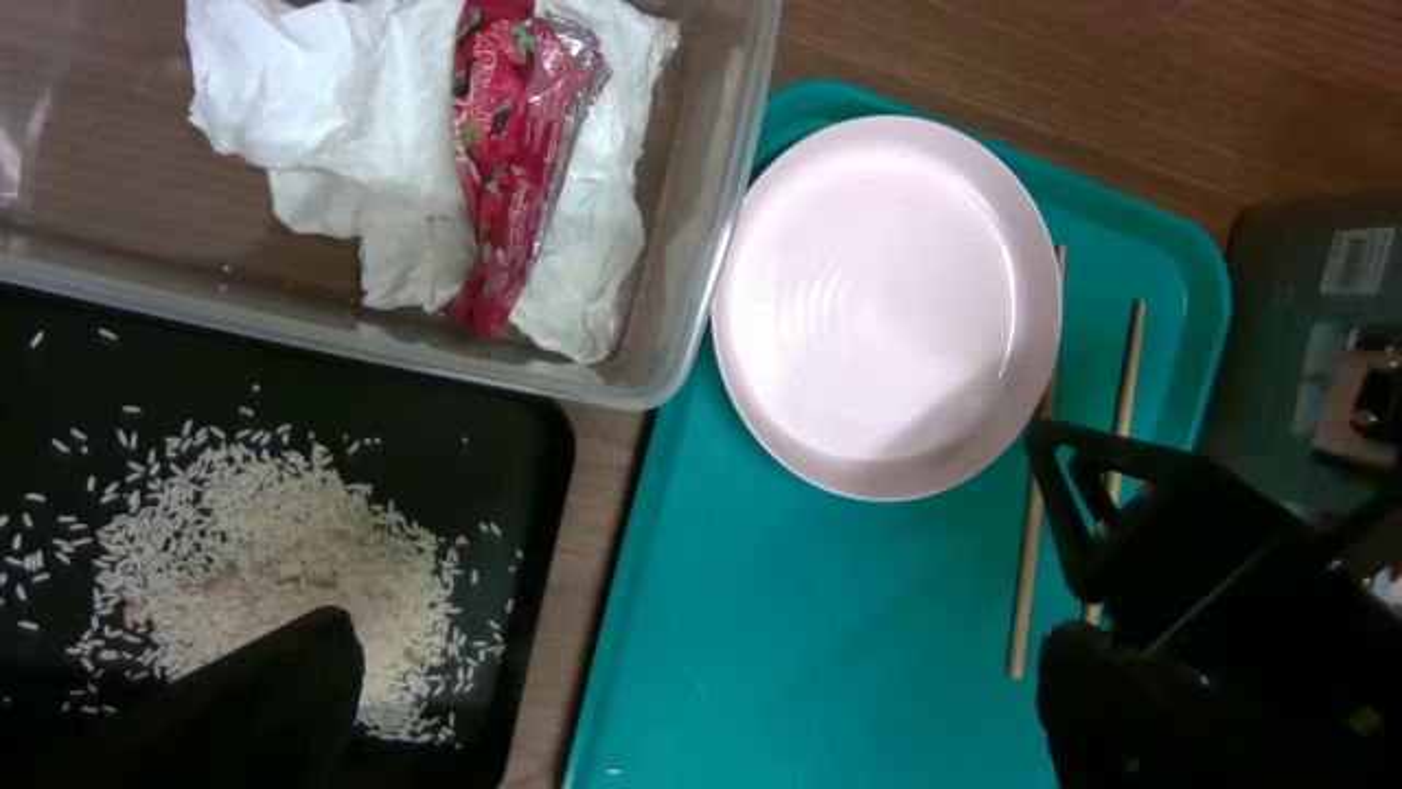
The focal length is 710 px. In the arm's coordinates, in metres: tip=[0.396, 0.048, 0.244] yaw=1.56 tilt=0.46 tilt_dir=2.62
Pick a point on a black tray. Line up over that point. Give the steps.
Black tray: pixel (182, 371)
Where the gripper would land: (574, 439)
Error right in the picture ≈ -0.161 m
Error up in the picture ≈ 0.031 m
Picture right, in the arm's axes = (cos(yaw), sin(yaw)) = (cos(1.56), sin(1.56)) = (0.011, 1.000)
Picture up, in the arm's axes = (-sin(yaw), cos(yaw)) = (-1.000, 0.011)
Move = error right * picture right + error up * picture up = -0.161 * (0.011, 1.000) + 0.031 * (-1.000, 0.011) = (-0.033, -0.161) m
Target = tip + move = (0.396, 0.048) + (-0.033, -0.161) = (0.363, -0.113) m
Length of the move = sqrt((-0.033)^2 + (-0.161)^2) = 0.164 m
Lined up to begin with (within 0.02 m)? 0.164 >= 0.02, so no
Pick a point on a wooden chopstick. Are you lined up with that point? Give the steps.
Wooden chopstick: pixel (1048, 395)
Where the gripper would land: (574, 439)
Error right in the picture ≈ 0.256 m
Error up in the picture ≈ 0.020 m
Picture right, in the arm's axes = (cos(yaw), sin(yaw)) = (cos(1.56), sin(1.56)) = (0.011, 1.000)
Picture up, in the arm's axes = (-sin(yaw), cos(yaw)) = (-1.000, 0.011)
Move = error right * picture right + error up * picture up = 0.256 * (0.011, 1.000) + 0.020 * (-1.000, 0.011) = (-0.017, 0.256) m
Target = tip + move = (0.396, 0.048) + (-0.017, 0.256) = (0.379, 0.304) m
Length of the move = sqrt((-0.017)^2 + 0.256^2) = 0.257 m
Lined up (within 0.02 m)? 0.257 >= 0.02, so no
